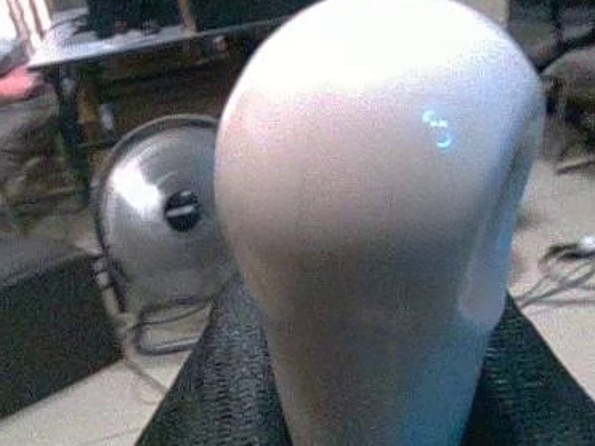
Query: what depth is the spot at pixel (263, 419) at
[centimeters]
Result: 6.0 cm from the camera.
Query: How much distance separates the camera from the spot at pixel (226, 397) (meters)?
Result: The spot at pixel (226, 397) sits about 0.064 m away.
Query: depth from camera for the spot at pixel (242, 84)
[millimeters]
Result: I'd say 68 mm.
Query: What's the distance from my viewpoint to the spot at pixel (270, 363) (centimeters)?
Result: That's 6.3 cm.
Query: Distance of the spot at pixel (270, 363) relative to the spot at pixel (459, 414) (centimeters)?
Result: They're about 1.8 cm apart.
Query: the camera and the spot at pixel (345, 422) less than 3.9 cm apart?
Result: No
